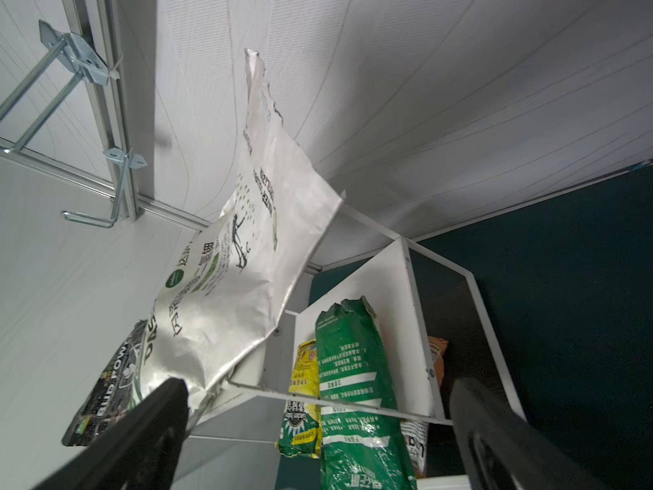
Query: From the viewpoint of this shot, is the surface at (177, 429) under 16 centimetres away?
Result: Yes
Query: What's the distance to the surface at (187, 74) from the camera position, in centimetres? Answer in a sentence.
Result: Along the camera's viewing axis, the surface at (187, 74) is 38.6 centimetres out.
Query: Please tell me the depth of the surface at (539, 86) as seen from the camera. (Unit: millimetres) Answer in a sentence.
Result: The surface at (539, 86) appears at a camera distance of 311 millimetres.
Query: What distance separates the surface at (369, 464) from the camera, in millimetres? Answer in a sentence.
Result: The distance between the lens and the surface at (369, 464) is 278 millimetres.
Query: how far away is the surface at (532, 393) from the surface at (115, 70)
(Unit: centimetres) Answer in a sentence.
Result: The segment joining the surface at (115, 70) and the surface at (532, 393) has a length of 61.3 centimetres.
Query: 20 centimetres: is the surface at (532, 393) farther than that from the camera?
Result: Yes
